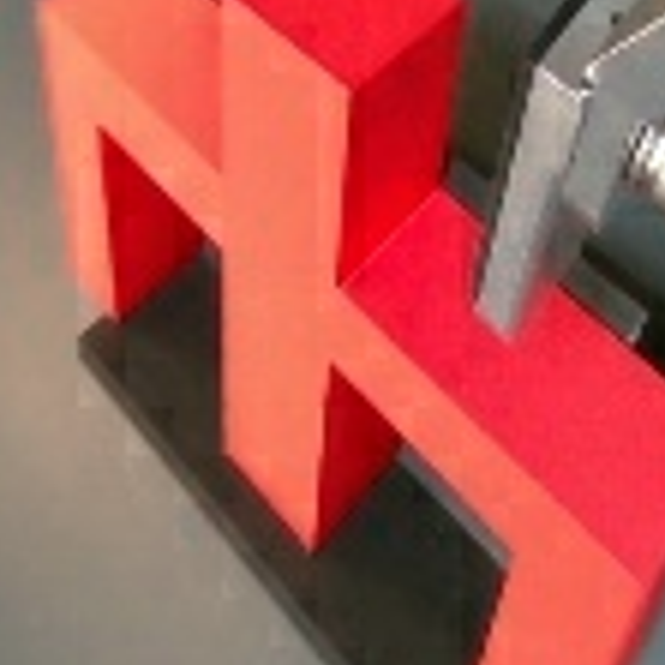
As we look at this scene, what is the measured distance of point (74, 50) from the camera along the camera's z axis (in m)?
0.204

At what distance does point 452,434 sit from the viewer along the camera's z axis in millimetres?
162

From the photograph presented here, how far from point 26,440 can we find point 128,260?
90 mm

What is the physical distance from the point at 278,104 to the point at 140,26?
6.1cm

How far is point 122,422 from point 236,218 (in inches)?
4.71

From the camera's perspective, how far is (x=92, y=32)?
20.2 cm

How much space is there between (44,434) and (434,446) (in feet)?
0.576

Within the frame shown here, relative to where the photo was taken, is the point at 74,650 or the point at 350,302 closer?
the point at 350,302

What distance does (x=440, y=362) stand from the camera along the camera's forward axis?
0.531 ft

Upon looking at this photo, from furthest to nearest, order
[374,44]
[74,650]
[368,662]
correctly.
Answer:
[74,650] > [368,662] > [374,44]

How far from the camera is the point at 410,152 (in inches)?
6.57

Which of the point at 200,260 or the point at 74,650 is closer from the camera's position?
the point at 200,260

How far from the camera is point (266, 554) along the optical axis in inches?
8.56

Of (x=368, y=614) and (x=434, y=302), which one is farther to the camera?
(x=368, y=614)

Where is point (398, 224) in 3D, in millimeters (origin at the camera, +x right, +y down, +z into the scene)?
(12, -15, 176)

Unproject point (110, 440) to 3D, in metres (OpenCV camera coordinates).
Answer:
(-0.069, 0.025, 0.288)

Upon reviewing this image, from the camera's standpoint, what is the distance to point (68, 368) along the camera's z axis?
0.298 m

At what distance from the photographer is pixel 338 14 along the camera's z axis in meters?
0.154

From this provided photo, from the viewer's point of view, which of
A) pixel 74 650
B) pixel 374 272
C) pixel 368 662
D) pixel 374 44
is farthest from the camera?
pixel 74 650

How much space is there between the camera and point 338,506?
219mm

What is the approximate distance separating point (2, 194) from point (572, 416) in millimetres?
223

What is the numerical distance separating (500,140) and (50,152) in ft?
0.502

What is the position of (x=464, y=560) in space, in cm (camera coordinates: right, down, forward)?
(3.0, 3.9, 22.3)
